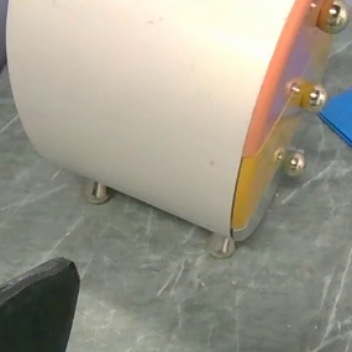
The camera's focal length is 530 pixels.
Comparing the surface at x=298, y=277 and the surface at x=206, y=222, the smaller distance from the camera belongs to the surface at x=206, y=222.
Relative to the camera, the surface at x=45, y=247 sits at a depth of 47.1 centimeters.
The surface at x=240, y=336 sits 42.4 centimeters from the camera.
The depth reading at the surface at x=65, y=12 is 33.0 centimeters.
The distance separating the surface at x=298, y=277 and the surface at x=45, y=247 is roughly 22.0 centimeters.
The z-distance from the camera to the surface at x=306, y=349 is 41.6 centimeters.
